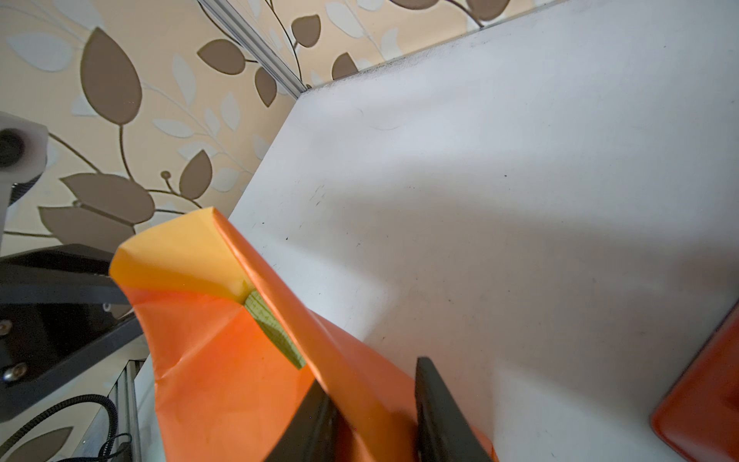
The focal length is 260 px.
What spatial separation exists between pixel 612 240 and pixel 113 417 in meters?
0.732

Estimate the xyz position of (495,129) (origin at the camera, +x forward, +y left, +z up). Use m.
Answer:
(0.264, -0.120, 0.091)

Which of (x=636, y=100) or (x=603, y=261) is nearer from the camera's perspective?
(x=603, y=261)

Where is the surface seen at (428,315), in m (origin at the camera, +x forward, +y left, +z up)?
(0.221, -0.043, -0.073)

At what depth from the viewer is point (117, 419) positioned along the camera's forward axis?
0.469m

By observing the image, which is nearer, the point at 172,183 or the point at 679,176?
the point at 679,176

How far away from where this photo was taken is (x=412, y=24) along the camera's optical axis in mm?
426

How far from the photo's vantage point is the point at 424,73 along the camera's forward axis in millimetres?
388

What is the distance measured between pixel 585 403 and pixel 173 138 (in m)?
0.760

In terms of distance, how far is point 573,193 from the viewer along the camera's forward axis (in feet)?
0.641

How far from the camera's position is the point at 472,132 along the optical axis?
28.1 cm

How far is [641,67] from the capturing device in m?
0.207

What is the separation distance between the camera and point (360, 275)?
286 mm

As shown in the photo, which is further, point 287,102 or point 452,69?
point 287,102

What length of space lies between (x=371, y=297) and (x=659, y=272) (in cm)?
21.0

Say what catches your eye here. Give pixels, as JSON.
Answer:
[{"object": "paper", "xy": [208, 360]}]

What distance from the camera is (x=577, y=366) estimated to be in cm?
15.3

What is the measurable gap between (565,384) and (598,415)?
0.018 meters
